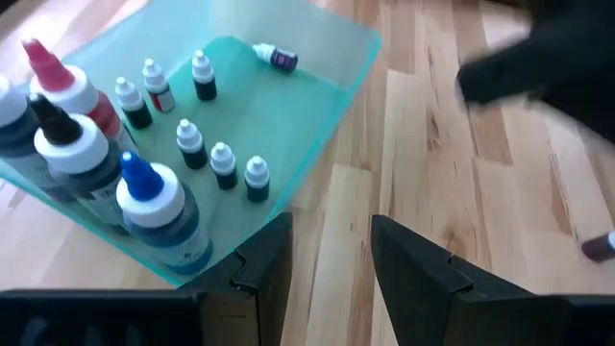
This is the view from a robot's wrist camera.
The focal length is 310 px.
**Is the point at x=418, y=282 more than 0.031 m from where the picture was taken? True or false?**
True

